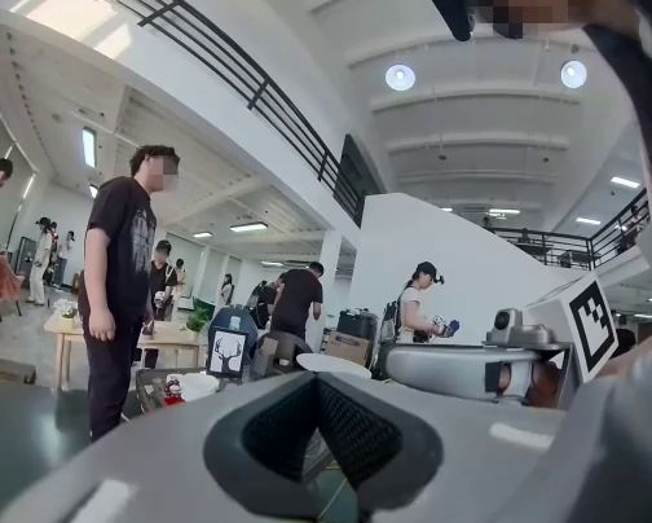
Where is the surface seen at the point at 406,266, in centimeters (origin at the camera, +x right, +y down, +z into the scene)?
(139.2, 6.8, 325.5)

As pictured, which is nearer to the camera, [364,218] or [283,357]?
[283,357]

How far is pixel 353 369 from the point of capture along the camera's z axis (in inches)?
46.40

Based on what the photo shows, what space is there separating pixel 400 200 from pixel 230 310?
3.599m

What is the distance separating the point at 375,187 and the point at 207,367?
18.590 feet

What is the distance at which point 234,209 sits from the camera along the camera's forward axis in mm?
3721

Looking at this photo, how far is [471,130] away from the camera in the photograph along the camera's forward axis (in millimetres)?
3718

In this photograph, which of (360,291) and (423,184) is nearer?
(360,291)

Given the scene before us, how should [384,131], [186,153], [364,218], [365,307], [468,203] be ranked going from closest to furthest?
[186,153], [365,307], [364,218], [384,131], [468,203]

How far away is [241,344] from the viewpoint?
718 mm

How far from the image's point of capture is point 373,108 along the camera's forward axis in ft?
13.099

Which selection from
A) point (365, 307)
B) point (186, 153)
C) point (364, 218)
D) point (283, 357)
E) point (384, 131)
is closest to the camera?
point (283, 357)

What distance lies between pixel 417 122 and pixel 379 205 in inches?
100.60

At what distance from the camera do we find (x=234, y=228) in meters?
3.931

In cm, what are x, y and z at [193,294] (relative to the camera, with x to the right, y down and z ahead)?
(-413.5, 99.4, 527.3)

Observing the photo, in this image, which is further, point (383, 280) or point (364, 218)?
point (364, 218)

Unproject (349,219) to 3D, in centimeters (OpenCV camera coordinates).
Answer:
(45.3, -79.4, 364.9)

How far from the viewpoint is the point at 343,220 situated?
3.458 metres

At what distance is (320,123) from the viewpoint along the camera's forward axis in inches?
120.44

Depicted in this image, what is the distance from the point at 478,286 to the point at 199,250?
6.950m

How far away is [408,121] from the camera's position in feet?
13.536

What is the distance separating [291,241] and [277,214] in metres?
1.131

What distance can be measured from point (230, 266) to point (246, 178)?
157.55 inches
